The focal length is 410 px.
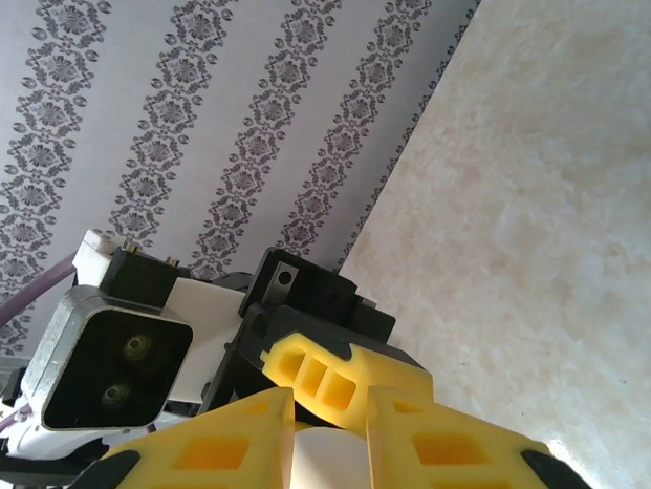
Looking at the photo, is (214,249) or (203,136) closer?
(203,136)

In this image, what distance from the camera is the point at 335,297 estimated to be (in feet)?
0.619

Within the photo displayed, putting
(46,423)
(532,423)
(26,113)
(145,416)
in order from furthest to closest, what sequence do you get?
1. (26,113)
2. (532,423)
3. (145,416)
4. (46,423)

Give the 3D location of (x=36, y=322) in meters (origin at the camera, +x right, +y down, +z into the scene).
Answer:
(-0.463, 0.125, 0.655)

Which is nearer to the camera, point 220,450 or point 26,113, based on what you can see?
point 220,450

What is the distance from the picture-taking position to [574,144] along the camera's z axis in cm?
41.8

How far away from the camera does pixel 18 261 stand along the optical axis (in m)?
0.603

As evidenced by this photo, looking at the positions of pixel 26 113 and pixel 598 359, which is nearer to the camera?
pixel 598 359

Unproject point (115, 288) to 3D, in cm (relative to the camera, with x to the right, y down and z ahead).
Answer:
(-7.2, 1.5, 14.2)

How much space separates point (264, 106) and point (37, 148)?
31.4 cm

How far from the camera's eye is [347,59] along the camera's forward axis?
0.639 m

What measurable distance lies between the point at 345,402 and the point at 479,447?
6.6 centimetres

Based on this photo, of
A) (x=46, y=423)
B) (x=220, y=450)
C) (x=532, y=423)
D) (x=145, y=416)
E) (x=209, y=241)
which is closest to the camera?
(x=220, y=450)

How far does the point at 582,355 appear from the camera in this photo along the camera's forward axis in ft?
1.186

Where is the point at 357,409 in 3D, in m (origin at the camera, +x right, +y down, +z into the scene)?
(0.010, 0.048, 0.119)

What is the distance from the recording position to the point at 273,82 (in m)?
0.618

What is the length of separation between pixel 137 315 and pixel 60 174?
0.547 m

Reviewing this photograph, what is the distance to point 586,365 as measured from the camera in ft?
1.167

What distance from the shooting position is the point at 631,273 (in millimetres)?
345

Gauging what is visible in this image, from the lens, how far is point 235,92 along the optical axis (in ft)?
1.986

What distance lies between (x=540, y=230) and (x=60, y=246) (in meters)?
0.650

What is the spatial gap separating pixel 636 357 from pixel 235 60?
57.9cm

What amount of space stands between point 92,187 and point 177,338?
1.772 feet
